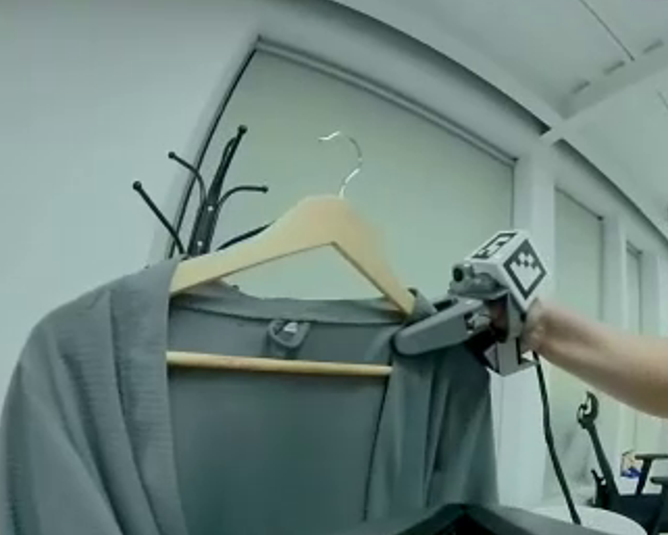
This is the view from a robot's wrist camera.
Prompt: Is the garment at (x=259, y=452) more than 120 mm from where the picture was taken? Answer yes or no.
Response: Yes

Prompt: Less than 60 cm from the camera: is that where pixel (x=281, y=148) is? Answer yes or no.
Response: No

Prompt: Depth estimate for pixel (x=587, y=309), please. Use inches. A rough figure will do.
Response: I'd say 65 in.

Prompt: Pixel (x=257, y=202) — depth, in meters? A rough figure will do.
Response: Somewhere near 1.30 m.

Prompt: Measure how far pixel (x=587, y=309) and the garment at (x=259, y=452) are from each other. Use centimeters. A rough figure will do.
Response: Around 224 cm.

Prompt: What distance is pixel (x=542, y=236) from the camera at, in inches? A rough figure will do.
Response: It's about 57 in away.

